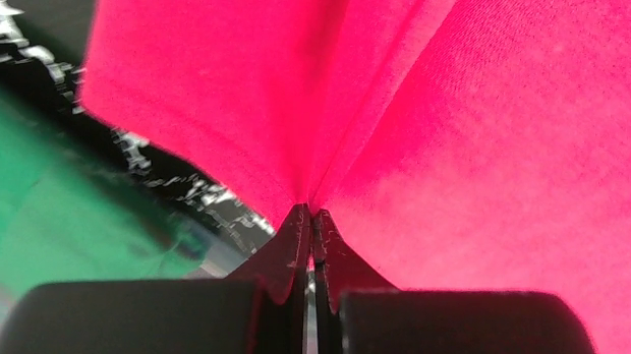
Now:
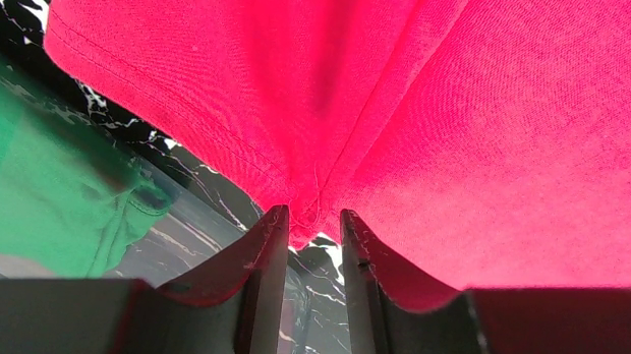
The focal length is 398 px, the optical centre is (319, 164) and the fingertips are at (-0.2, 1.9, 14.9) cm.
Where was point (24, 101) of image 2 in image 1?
[74, 164]
